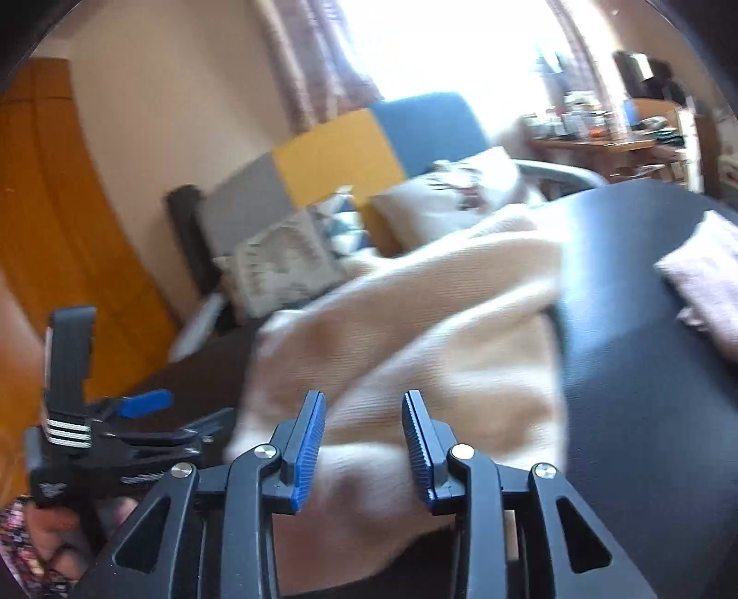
Question: Camera-to-spot at pixel x=491, y=138 range?
A. 110 centimeters
B. 186 centimeters
Answer: A

Question: Depth of the spot at pixel x=472, y=161 from the viewer?
A. 84 centimeters
B. 133 centimeters
Answer: A

Question: I wonder if the spot at pixel x=234, y=106 is further away from the camera than the spot at pixel x=533, y=512.
A. No
B. Yes
Answer: B

